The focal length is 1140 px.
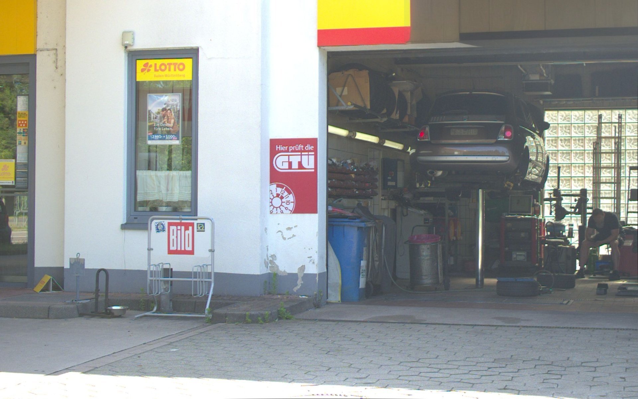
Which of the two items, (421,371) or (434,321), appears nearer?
(421,371)

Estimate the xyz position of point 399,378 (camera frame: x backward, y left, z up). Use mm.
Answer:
(-8835, -641, -1408)

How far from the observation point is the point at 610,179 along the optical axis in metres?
21.1

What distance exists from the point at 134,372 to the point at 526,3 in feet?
21.2

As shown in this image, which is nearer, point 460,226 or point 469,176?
point 469,176

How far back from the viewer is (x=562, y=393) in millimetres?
8294

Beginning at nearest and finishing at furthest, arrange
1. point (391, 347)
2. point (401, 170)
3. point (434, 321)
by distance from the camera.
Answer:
point (391, 347) → point (434, 321) → point (401, 170)

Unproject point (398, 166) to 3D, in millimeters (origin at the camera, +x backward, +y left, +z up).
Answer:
(-18445, -1324, 475)

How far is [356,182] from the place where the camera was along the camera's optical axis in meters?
15.8

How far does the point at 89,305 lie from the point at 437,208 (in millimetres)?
8630

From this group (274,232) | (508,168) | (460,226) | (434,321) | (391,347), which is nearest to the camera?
(391,347)

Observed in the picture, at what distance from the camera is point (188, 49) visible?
546 inches

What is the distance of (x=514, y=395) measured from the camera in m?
8.14

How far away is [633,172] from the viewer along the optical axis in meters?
21.2

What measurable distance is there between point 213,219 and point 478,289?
556 cm

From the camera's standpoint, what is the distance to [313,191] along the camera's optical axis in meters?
13.7

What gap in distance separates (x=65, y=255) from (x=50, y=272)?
0.32 m

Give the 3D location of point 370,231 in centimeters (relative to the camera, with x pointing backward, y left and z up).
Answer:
(-1430, -67, -45)

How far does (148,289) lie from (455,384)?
6.16 m

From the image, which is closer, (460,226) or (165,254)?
(165,254)

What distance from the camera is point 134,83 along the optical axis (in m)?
14.0

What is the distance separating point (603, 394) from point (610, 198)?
13.3 metres

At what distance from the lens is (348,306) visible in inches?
545
